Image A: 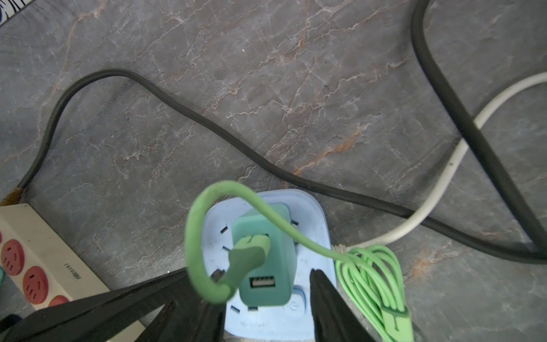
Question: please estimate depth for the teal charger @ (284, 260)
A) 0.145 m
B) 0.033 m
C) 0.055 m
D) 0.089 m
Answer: D)

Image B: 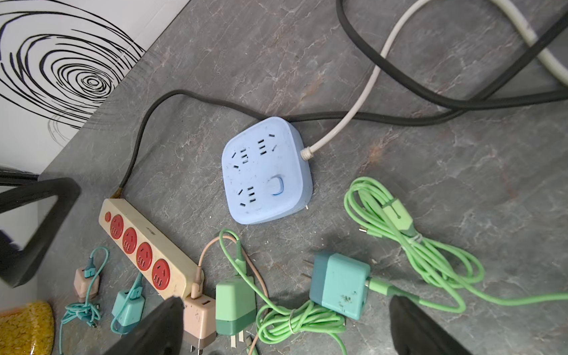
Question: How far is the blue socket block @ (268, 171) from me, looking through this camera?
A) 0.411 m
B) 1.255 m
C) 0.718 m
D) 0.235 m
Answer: D)

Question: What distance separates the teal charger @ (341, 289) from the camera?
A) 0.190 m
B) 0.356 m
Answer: A)

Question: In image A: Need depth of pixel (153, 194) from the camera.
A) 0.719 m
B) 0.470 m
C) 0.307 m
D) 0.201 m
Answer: D)

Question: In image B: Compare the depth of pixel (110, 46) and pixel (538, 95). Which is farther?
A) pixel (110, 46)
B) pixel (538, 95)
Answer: A)

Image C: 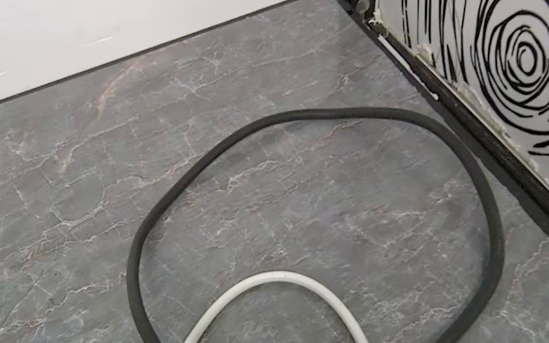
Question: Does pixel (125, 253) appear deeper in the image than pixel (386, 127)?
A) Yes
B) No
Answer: B)

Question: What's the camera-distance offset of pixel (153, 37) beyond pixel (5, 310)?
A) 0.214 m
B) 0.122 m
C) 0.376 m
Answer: A)

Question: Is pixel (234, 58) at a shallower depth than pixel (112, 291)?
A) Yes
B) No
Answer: B)

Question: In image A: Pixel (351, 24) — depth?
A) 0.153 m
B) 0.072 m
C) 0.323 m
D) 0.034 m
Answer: A)

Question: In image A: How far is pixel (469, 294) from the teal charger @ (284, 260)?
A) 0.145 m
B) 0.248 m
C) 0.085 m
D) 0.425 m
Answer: A)

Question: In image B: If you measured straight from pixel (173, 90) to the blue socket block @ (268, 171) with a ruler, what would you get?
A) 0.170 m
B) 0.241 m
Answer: B)

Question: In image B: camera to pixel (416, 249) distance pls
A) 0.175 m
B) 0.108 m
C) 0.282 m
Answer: A)

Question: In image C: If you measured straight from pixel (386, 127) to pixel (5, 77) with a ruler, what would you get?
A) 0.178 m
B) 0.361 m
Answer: B)

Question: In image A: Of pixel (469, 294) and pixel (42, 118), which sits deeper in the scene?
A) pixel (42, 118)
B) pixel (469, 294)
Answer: A)

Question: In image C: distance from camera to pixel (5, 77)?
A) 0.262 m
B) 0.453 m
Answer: B)

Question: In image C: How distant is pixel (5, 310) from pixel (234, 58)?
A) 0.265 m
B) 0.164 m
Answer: A)

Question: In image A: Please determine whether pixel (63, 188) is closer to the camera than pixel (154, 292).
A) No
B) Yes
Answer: A)

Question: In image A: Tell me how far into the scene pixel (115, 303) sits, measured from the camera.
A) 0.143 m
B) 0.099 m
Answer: B)

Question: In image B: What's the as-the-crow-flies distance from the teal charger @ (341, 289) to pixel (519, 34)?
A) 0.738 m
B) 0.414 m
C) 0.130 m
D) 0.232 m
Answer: D)

